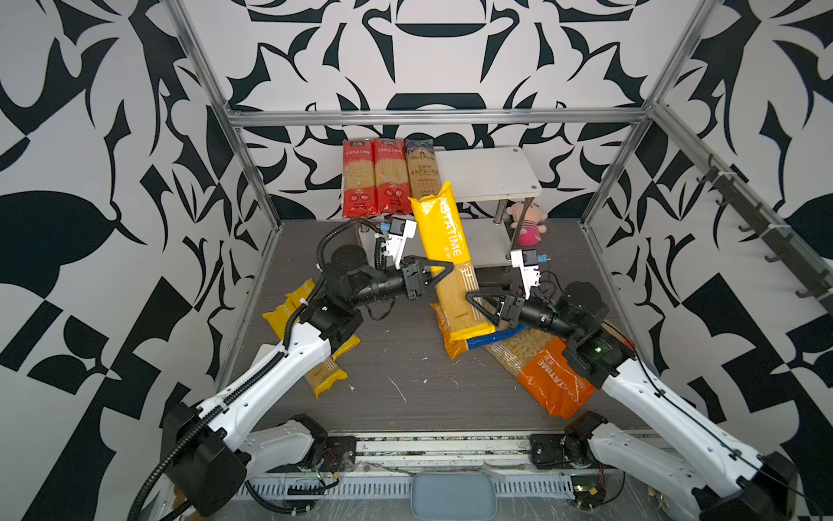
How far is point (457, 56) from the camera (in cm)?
84.8
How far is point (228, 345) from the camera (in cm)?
98.0
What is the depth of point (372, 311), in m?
0.629
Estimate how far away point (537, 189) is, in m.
0.824
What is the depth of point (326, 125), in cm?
99.9
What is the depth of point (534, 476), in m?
0.728
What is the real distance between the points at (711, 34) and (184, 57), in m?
1.263
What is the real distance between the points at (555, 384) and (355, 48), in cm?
99.3
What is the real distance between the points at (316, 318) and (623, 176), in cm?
107.1
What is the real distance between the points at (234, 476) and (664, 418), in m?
0.591
